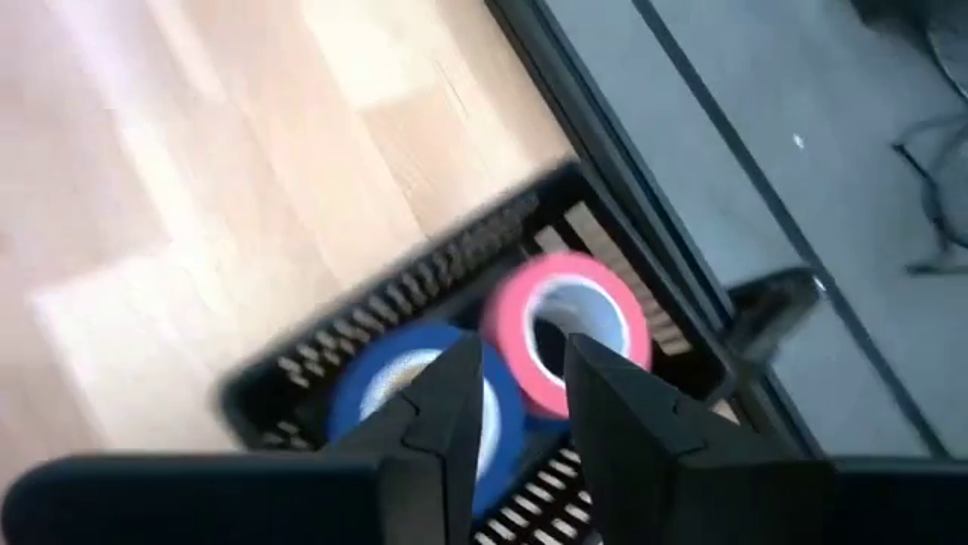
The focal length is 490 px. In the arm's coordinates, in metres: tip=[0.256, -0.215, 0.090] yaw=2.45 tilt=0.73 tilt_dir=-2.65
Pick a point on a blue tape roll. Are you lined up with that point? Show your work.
Blue tape roll: at (381, 371)
Spot straight below the gripper: (425, 387)
Error right in the image ≈ -0.025 m
Error up in the image ≈ 0.000 m
Image right, in the arm's axes = (cos(yaw), sin(yaw)) = (cos(2.45), sin(2.45)) = (-0.770, 0.638)
Image up, in the arm's axes = (-sin(yaw), cos(yaw)) = (-0.638, -0.770)
Move = error right × image right + error up × image up = -0.025 × (-0.770, 0.638) + 0.000 × (-0.638, -0.770) = (0.019, -0.016) m
Goal = tip + move = (0.256, -0.215) + (0.019, -0.016) = (0.275, -0.231) m
Distance to move = √(0.019² + (-0.016)²) = 0.025 m
Lined up (within 0.02 m)? 0.025 ≥ 0.02, so no
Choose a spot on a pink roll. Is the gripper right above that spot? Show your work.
Pink roll: at (563, 289)
Spot straight below the gripper: (425, 387)
Error right in the image ≈ 0.040 m
Error up in the image ≈ 0.033 m
Image right, in the arm's axes = (cos(yaw), sin(yaw)) = (cos(2.45), sin(2.45)) = (-0.770, 0.638)
Image up, in the arm's axes = (-sin(yaw), cos(yaw)) = (-0.638, -0.770)
Move = error right × image right + error up × image up = 0.040 × (-0.770, 0.638) + 0.033 × (-0.638, -0.770) = (-0.052, 0.000) m
Goal = tip + move = (0.256, -0.215) + (-0.052, 0.000) = (0.204, -0.215) m
Distance to move = √((-0.052)² + 0.000²) = 0.052 m
Lined up (within 0.02 m)? 0.052 ≥ 0.02, so no
